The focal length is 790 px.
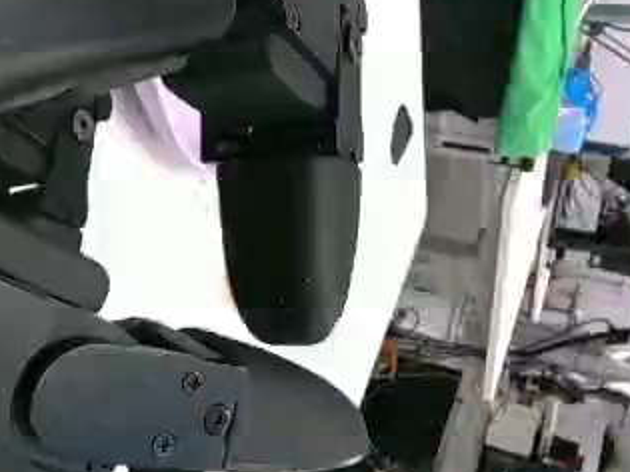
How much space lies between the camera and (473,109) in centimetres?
110.1

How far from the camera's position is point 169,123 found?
314 millimetres

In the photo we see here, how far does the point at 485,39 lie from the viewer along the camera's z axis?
102.2 centimetres

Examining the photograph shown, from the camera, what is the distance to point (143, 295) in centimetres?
35.6

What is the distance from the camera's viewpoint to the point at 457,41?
3.388 feet

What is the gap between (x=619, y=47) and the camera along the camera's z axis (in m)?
1.63

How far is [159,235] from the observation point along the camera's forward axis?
361mm

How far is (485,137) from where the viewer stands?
1129 millimetres

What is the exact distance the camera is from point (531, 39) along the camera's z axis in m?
1.00
